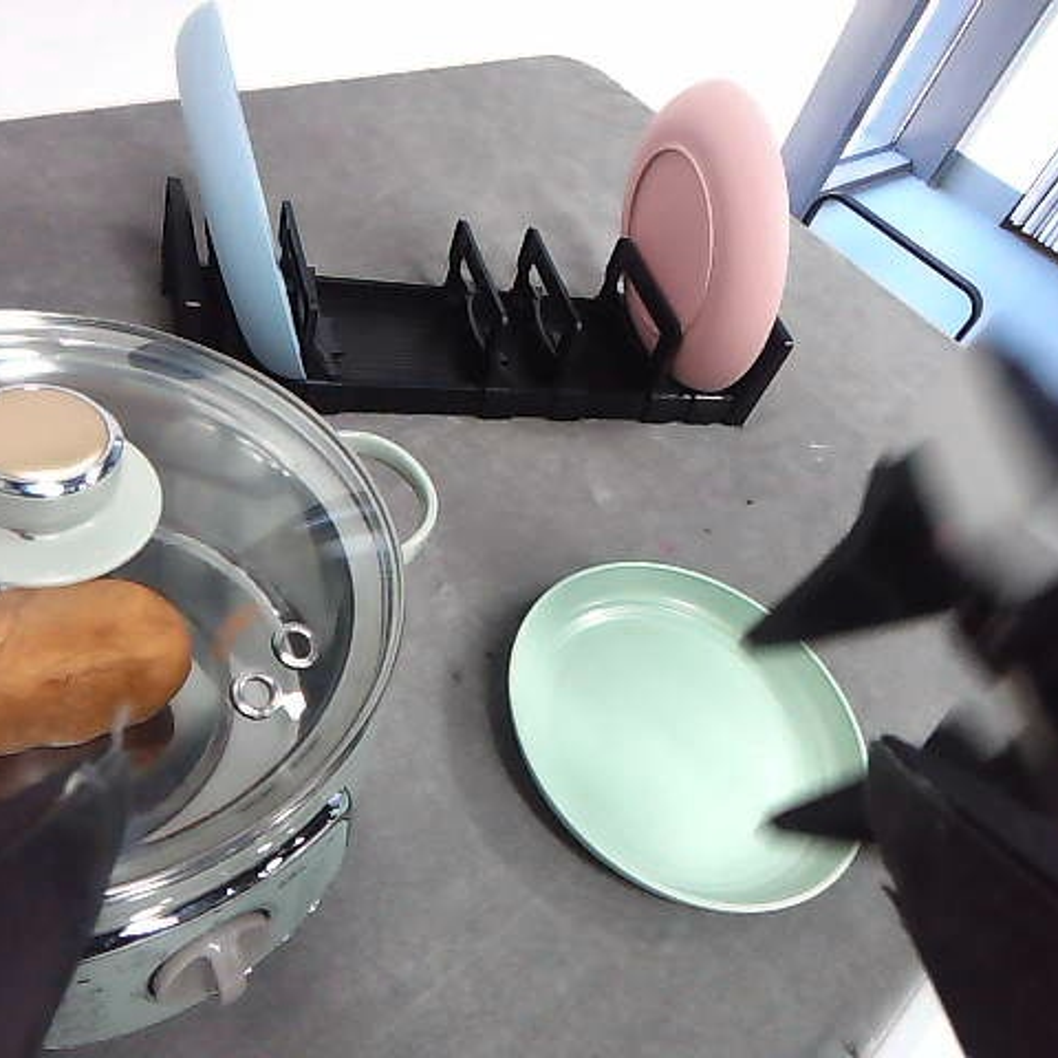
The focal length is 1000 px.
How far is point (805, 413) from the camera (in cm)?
78.8
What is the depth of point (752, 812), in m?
0.520
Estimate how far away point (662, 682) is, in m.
0.561
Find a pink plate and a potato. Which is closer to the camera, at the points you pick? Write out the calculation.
Pink plate: at (706, 199), depth: about 60.9 cm
Potato: at (38, 666), depth: about 35.4 cm
Comparison: 35.4 < 60.9
Answer: potato
